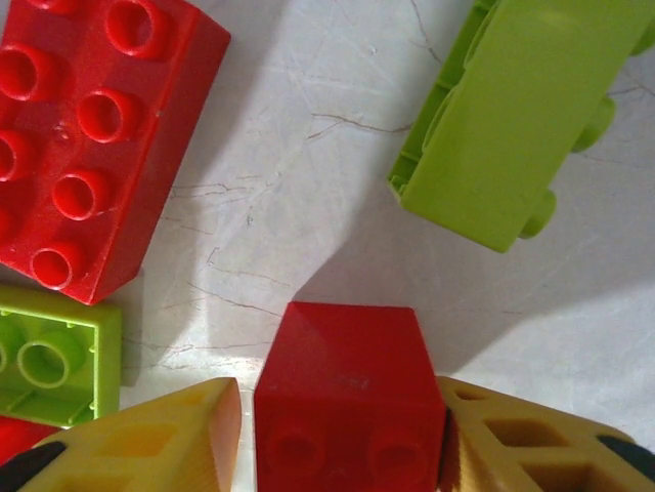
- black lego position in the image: No black lego visible.
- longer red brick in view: YES.
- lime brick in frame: YES.
